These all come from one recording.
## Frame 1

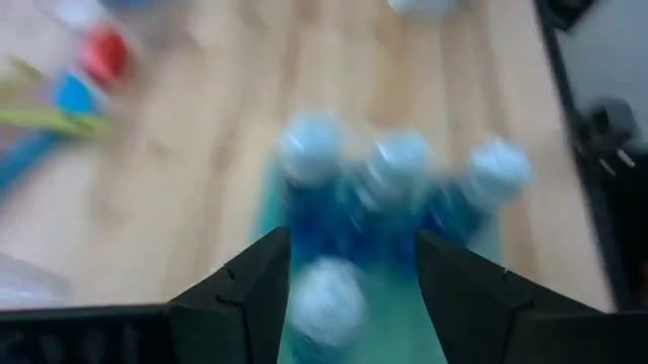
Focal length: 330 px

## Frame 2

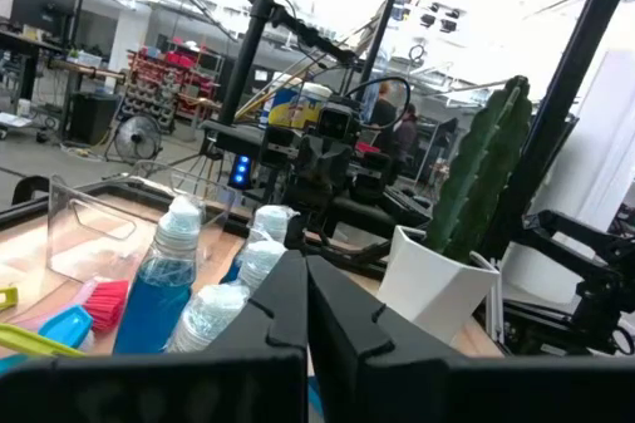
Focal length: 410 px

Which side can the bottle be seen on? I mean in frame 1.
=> right
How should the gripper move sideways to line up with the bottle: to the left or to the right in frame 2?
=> left
